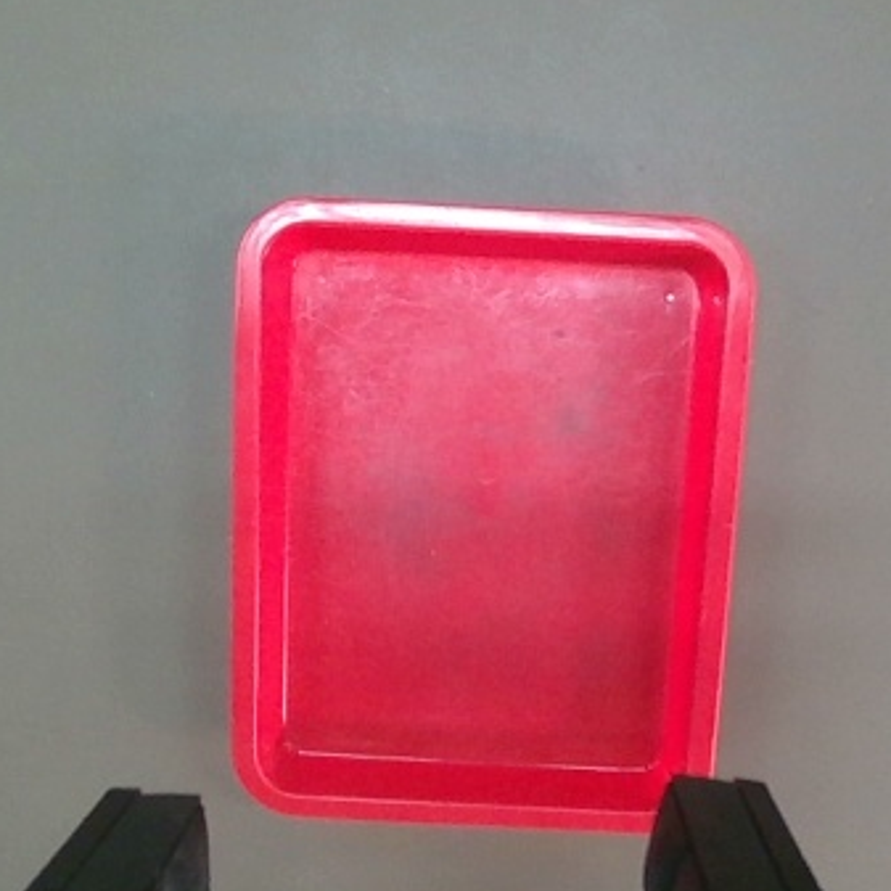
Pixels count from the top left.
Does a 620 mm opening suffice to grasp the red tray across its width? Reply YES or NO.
YES

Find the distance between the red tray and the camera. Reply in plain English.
Relative to the camera, the red tray sits at a depth of 557 mm.

